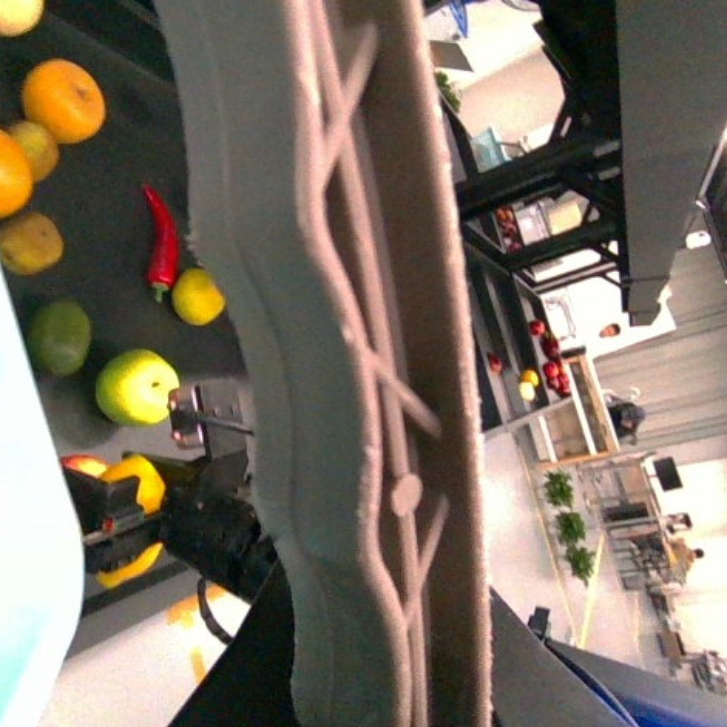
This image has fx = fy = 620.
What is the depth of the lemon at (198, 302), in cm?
74.6
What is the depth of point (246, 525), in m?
0.393
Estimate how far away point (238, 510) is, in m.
0.408
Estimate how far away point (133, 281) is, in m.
0.714
